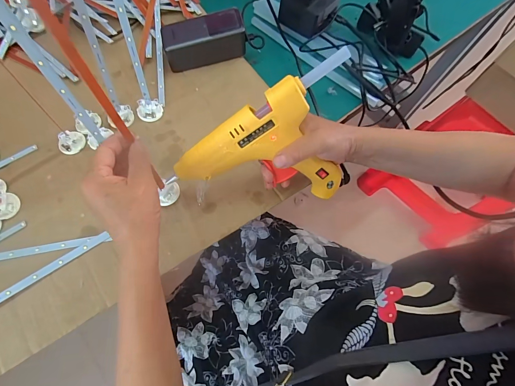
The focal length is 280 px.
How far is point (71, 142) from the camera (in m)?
0.403
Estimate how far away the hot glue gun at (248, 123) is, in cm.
34.4
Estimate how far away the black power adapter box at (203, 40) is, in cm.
44.4
